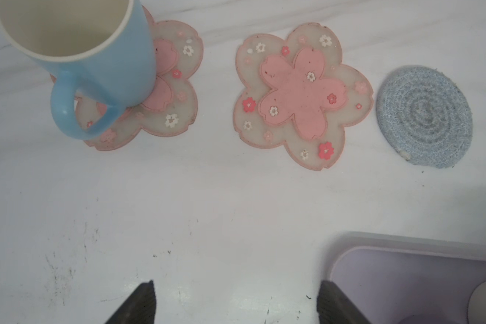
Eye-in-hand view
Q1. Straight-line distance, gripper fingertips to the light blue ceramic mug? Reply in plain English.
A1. The distance from the fingertips to the light blue ceramic mug is 22.6 cm.

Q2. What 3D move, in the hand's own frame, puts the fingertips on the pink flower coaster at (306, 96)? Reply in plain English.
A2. The end effector reaches the pink flower coaster at (306, 96) with its fingertips after moving 7.3 cm to the right, 2.3 cm up and 20.2 cm forward.

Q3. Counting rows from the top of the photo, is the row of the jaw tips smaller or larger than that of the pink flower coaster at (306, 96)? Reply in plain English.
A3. The row number is larger for the jaw tips.

